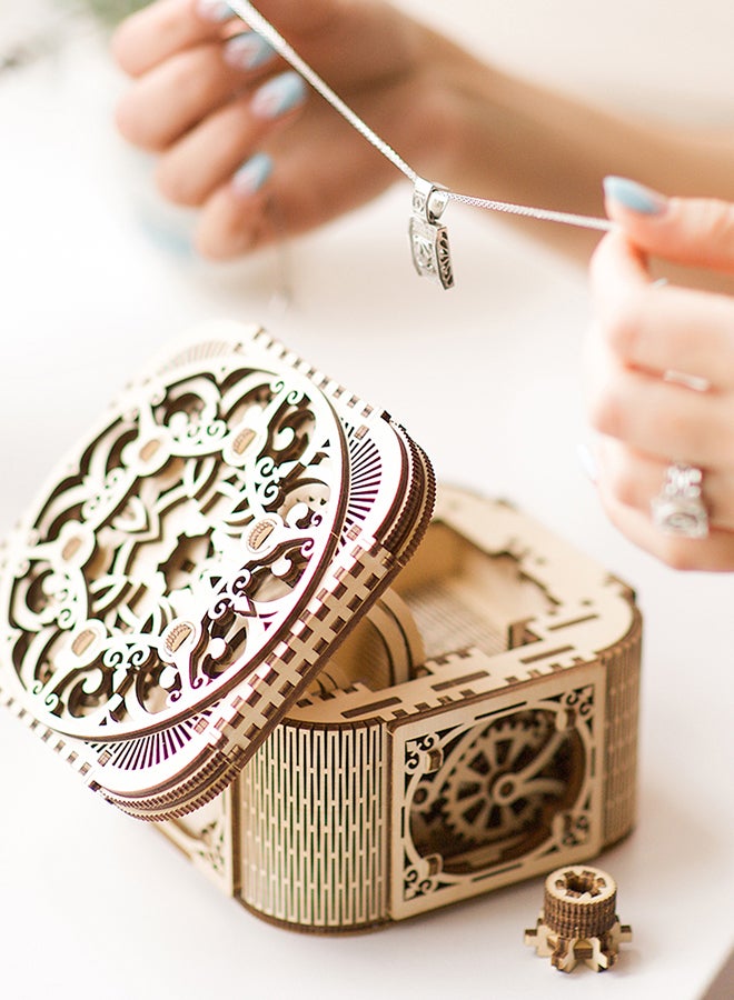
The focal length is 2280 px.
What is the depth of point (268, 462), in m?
0.608
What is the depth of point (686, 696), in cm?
73.1
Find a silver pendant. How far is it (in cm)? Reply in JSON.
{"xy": [430, 233], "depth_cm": 59.2}
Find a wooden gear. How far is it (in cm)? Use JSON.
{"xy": [578, 920], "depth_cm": 60.5}
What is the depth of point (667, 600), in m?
0.784
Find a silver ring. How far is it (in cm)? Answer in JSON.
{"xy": [681, 503], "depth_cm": 55.9}
